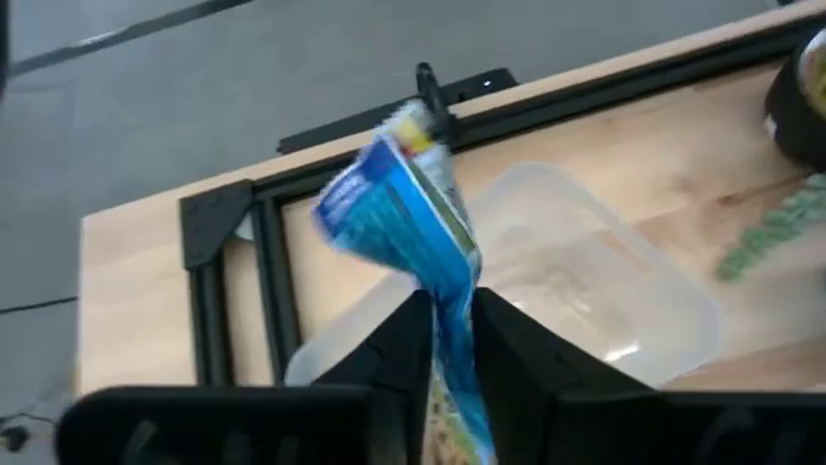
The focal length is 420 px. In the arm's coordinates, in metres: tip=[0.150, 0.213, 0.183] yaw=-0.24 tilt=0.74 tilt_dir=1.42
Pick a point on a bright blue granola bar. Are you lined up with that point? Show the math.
Bright blue granola bar: pixel (394, 207)
Going straight down, the gripper lands at: (454, 309)
Gap right in the picture: about -0.012 m
Gap up in the picture: about 0.017 m
Picture right, in the arm's axes = (cos(yaw), sin(yaw)) = (cos(-0.24), sin(-0.24)) = (0.971, -0.238)
Picture up, in the arm's axes = (-sin(yaw), cos(yaw)) = (0.238, 0.971)
Move = gap right * picture right + gap up * picture up = -0.012 * (0.971, -0.238) + 0.017 * (0.238, 0.971) = (-0.008, 0.019) m
Target = tip + move = (0.150, 0.213) + (-0.008, 0.019) = (0.142, 0.232) m
Length of the move = sqrt((-0.008)^2 + 0.019^2) = 0.021 m
Lined up (within 0.02 m)? 0.021 >= 0.02, so no
